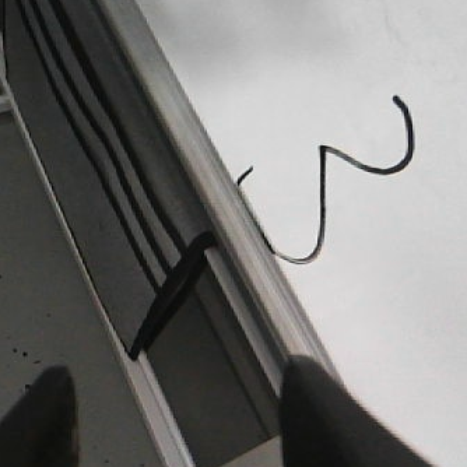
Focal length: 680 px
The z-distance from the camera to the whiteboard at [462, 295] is 299 millimetres.
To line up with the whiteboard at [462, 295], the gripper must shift right.
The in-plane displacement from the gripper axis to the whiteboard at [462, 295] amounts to 123 millimetres to the right and 63 millimetres down.
